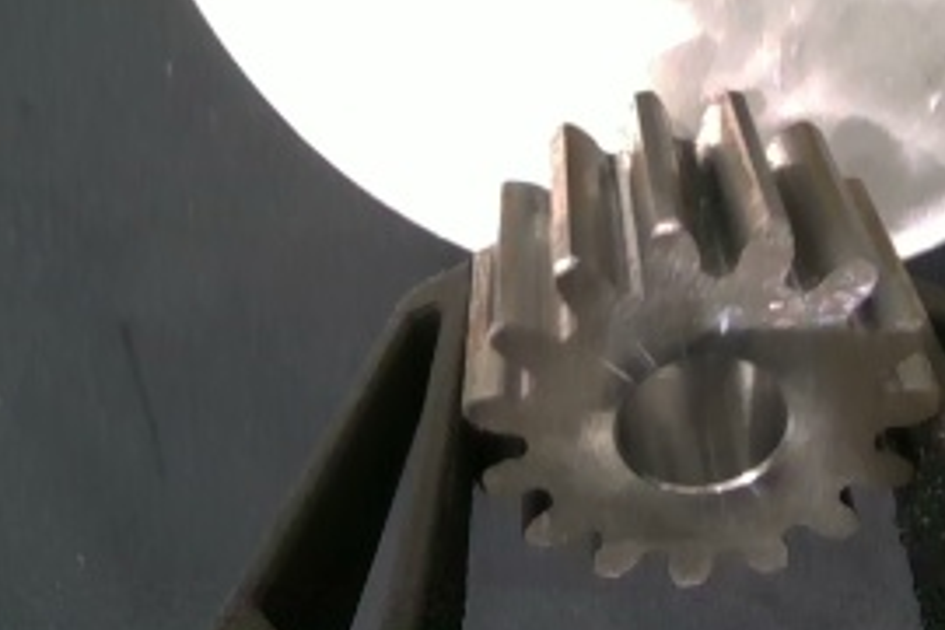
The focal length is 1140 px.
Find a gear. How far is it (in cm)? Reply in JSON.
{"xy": [701, 327], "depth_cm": 9.5}
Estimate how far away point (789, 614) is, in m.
0.176
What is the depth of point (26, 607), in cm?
19.0
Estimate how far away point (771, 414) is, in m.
0.100
